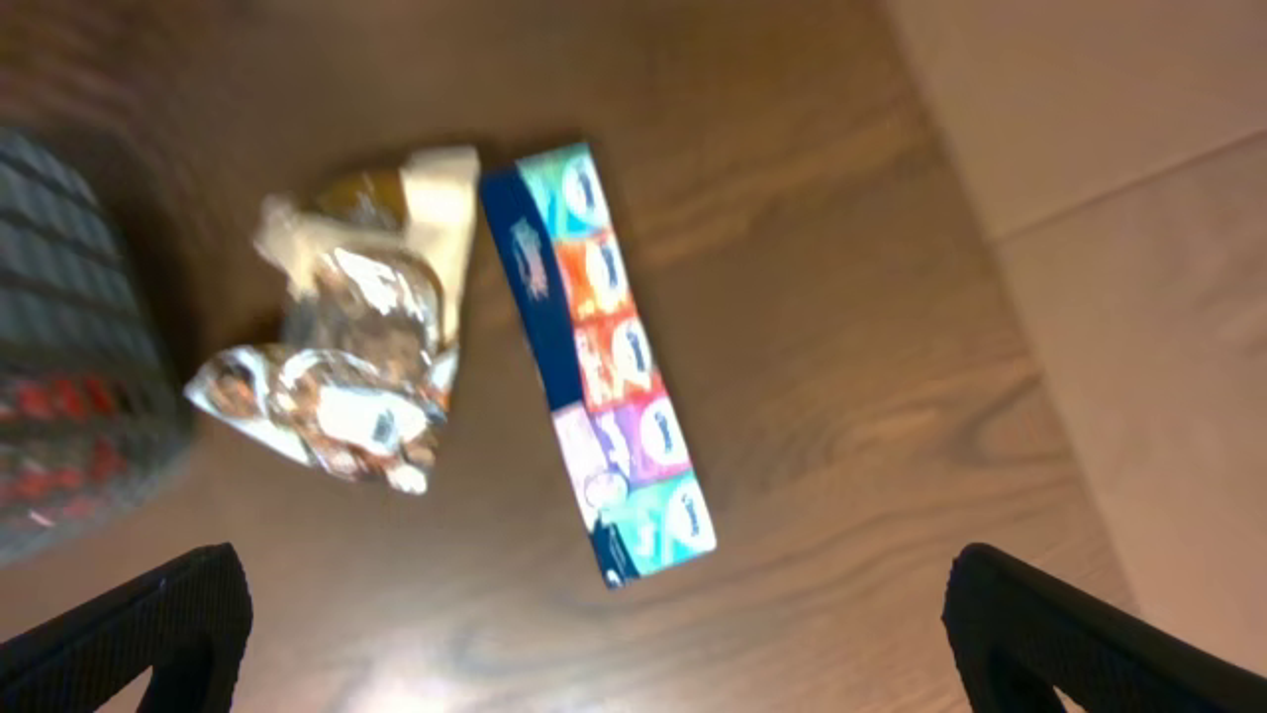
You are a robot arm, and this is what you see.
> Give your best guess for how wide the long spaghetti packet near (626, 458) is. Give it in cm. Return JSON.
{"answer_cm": 6.9}
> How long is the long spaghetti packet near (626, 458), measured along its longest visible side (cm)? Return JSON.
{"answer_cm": 26.6}
